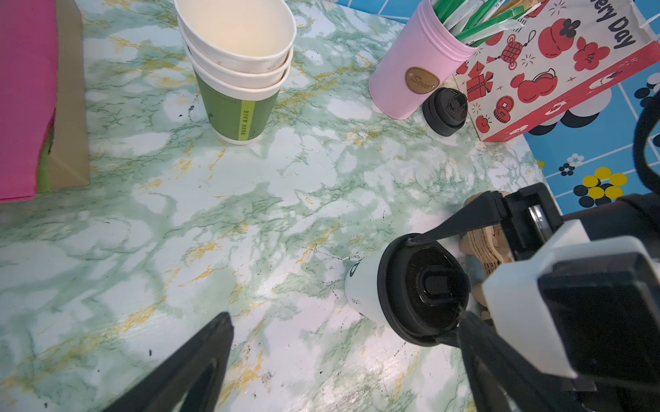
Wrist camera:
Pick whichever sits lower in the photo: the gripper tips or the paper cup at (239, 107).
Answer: the gripper tips
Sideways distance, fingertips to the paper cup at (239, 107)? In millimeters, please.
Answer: 96mm to the left
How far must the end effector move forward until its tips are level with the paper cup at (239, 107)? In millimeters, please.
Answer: 169mm
